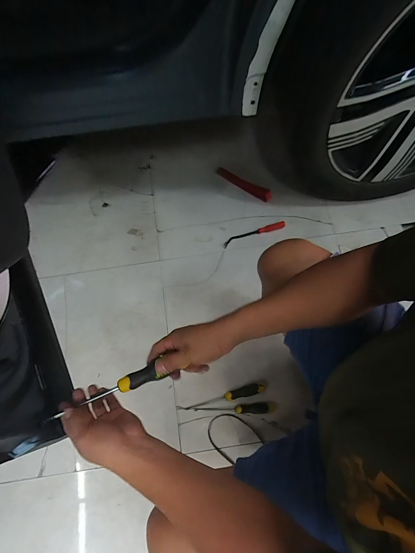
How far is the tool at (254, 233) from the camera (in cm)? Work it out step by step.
Opposite edges: (224, 244), (285, 223)
Actual span across the view ≈ 22.2 cm
Span in the image = √((285 - 224)² + (244 - 223)²) = 65 px
Focal length ≈ 260 px
Distance = focal length × actual span / span in the image = 260 × 22.2 / 65 = 88.8 cm
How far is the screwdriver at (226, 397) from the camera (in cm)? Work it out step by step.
Opposite edges: (179, 409), (267, 385)
Actual span across the view ≈ 26.2 cm
Span in the image = √((267 - 179)² + (409 - 385)²) = 91 px
Distance = focal length × actual span / span in the image = 260 × 26.2 / 91 = 74.9 cm
